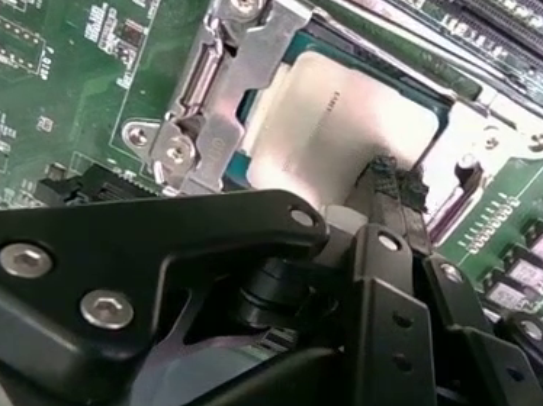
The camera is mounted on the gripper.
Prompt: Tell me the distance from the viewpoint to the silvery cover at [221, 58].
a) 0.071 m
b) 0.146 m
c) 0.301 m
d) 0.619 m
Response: b

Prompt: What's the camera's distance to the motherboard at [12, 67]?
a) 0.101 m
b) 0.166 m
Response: b

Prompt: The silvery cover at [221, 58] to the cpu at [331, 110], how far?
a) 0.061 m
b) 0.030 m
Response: b

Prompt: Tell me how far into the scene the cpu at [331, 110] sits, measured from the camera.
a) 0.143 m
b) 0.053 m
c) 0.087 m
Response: a

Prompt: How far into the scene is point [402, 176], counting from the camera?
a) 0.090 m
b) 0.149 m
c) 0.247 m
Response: b

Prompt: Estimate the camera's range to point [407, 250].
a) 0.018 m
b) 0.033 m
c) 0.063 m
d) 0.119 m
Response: d

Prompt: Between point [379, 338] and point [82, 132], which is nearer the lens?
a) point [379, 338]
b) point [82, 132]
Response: a

